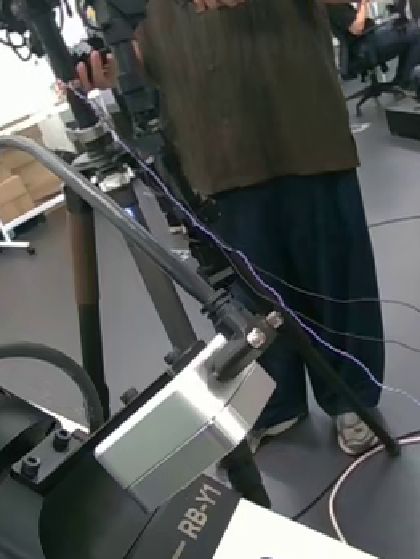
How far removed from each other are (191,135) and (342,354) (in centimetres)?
64.9

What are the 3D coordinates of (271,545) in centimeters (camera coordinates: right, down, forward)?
(5.7, 24.5, 56.6)

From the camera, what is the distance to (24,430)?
0.20m

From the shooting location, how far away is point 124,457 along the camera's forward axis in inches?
6.48

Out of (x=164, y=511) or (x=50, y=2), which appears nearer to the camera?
(x=164, y=511)

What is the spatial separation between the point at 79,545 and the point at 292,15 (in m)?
1.11

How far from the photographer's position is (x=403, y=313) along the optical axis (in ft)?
7.66

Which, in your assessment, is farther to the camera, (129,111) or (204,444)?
(129,111)

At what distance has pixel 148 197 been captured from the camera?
36.68 inches

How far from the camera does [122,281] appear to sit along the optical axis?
353.1 cm

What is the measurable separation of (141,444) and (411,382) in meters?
1.93

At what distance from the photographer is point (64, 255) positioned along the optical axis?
4.23 m

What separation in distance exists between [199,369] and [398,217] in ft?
10.29

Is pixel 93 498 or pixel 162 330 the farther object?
pixel 162 330

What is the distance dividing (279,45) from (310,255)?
1.417ft

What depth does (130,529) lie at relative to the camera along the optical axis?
19.2cm

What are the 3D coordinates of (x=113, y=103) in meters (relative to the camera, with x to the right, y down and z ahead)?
(-0.133, -0.244, 0.896)

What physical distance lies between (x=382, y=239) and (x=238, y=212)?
5.926 feet

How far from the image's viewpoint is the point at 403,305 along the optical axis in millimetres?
2380

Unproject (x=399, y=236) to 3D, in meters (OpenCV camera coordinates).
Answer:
(0.896, -0.203, 2.932)

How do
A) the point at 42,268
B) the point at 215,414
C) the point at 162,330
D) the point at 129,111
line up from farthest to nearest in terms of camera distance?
the point at 42,268 → the point at 162,330 → the point at 129,111 → the point at 215,414

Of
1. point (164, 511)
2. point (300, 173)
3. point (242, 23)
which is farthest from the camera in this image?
point (300, 173)

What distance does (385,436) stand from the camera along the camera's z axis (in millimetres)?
1611
